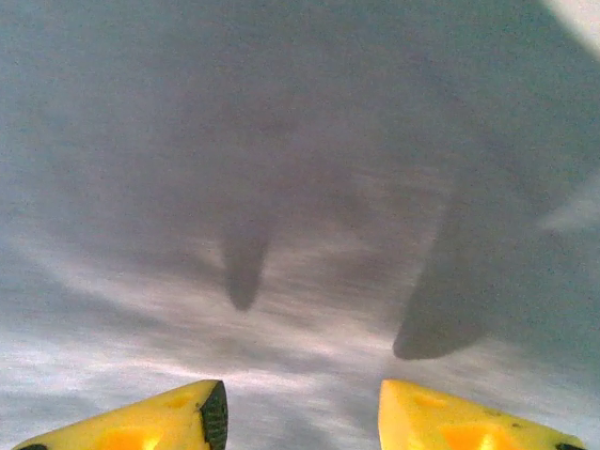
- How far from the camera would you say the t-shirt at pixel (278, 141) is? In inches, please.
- Approx. 3.6 inches.
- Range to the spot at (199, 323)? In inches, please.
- Approx. 4.1 inches.
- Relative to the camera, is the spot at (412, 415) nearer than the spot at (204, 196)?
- Yes.
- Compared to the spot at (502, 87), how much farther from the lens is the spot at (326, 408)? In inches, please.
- Approx. 0.9 inches.
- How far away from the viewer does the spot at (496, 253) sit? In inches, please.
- Approx. 3.5 inches.
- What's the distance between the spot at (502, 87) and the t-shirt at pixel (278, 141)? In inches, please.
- Approx. 1.8 inches.
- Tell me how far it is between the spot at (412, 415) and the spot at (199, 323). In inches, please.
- Approx. 2.2 inches.
